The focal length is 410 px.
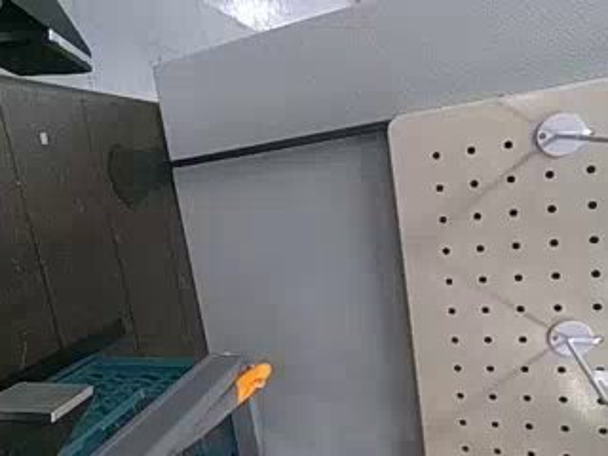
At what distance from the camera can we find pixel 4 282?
0.952ft

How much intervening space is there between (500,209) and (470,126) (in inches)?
3.02

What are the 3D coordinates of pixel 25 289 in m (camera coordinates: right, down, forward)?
(-0.211, 0.047, 0.304)

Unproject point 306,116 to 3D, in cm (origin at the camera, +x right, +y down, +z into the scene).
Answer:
(0.3, -11.5, 42.7)

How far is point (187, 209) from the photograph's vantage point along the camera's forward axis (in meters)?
0.49

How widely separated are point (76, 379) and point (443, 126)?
14.30 inches

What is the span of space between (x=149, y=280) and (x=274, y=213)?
15.2 cm

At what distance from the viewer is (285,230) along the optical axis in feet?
1.50

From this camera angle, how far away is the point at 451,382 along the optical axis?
1.314 ft

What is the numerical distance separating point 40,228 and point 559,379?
46.1cm

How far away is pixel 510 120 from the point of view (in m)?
0.34

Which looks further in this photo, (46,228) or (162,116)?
(162,116)

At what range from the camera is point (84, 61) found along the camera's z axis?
12.2cm

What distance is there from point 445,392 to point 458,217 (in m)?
0.17

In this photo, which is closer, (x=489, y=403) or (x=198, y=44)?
(x=489, y=403)

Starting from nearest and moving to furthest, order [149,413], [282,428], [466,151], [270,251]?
[149,413] → [466,151] → [270,251] → [282,428]

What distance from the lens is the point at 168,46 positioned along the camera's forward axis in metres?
1.48

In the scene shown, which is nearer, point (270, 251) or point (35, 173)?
point (35, 173)

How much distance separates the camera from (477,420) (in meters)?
0.40

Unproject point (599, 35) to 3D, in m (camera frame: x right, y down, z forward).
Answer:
(0.239, -0.157, 0.338)

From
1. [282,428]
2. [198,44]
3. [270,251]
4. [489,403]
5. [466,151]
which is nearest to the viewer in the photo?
[466,151]

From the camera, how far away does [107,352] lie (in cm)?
37.1

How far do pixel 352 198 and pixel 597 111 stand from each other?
214 mm
